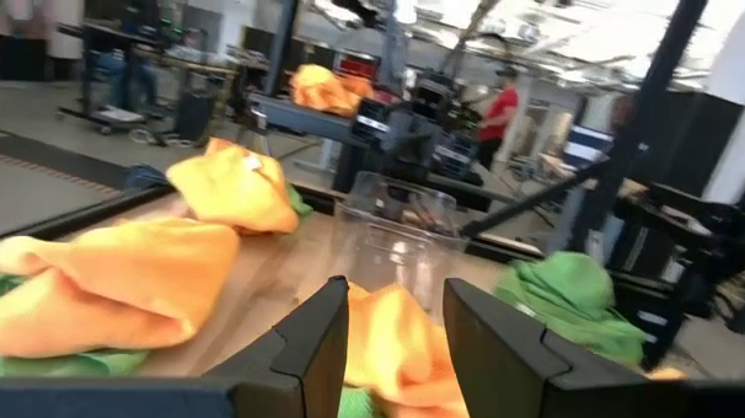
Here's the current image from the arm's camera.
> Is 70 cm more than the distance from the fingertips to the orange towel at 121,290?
yes
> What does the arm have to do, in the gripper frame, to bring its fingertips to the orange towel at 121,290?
19.7 cm to the left, 9.7 cm down, 17.4 cm forward
